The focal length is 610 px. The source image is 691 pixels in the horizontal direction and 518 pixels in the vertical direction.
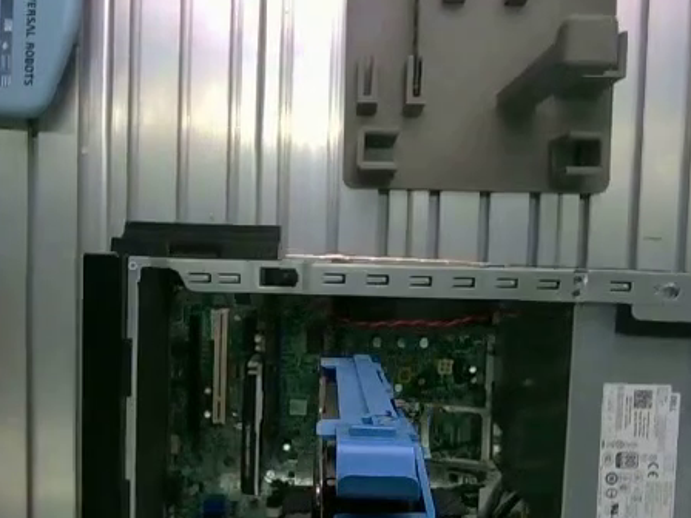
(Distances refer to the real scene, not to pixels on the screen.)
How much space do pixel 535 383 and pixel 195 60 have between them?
1.141 feet

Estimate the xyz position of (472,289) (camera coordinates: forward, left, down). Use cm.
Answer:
(31.5, -6.5, 1.6)

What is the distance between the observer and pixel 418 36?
0.471 metres

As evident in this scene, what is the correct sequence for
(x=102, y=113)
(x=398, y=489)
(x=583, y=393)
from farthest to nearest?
1. (x=102, y=113)
2. (x=583, y=393)
3. (x=398, y=489)

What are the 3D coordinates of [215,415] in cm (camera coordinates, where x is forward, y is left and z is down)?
(45.5, 9.8, 11.8)

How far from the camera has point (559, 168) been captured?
18.36 inches

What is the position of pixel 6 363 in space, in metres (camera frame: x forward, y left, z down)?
(0.482, 0.274, 0.084)

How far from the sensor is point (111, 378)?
12.27 inches

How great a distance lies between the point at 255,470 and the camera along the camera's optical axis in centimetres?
40.0

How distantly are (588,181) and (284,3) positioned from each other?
276 mm

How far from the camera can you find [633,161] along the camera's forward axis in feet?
1.616

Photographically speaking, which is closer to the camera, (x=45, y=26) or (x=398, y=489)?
(x=398, y=489)

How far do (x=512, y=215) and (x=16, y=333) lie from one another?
40.9 cm

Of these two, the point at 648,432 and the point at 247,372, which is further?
the point at 247,372

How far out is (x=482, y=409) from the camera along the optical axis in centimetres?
46.7

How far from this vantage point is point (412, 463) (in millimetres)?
131

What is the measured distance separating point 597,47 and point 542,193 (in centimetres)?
16.0

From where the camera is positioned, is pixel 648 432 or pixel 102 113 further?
pixel 102 113

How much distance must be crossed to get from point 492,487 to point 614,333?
208 millimetres

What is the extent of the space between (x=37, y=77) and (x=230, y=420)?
0.291 meters

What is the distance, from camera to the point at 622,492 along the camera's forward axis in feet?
1.095

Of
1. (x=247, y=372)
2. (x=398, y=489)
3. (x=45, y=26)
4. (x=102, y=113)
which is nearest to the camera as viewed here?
(x=398, y=489)

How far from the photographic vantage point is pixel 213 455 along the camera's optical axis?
18.41 inches
